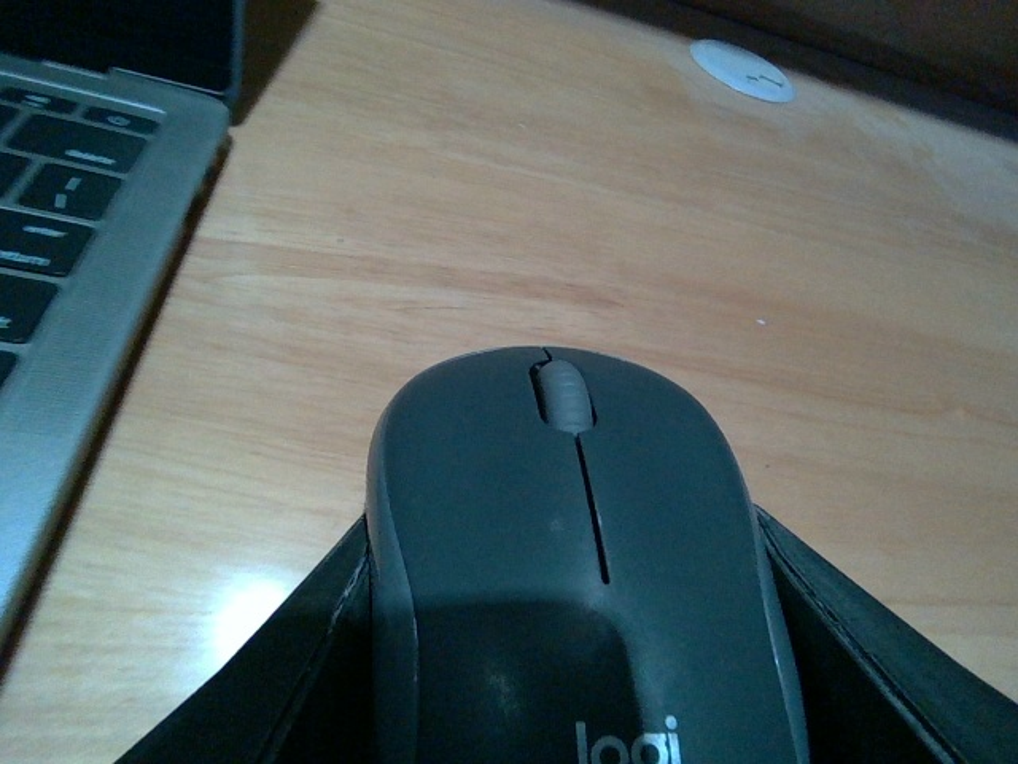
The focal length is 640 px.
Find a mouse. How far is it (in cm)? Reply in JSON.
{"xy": [573, 557], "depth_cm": 7.7}
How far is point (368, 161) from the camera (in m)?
0.217
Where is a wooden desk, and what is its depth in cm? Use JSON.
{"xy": [479, 209], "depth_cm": 21.7}
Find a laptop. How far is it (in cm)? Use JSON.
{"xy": [80, 239], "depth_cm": 13.8}
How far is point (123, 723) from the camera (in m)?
0.095
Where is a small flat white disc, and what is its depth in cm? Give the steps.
Position in the image: (743, 72)
Edge pixels: (690, 45), (794, 97)
Span in pixels = √((794 - 690)² + (97 - 45)²) = 116 px
True span ≈ 7.3 cm
Depth = focal length × true span / span in pixels = 640 × 7.3 / 116 = 40.3 cm
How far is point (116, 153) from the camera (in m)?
0.160
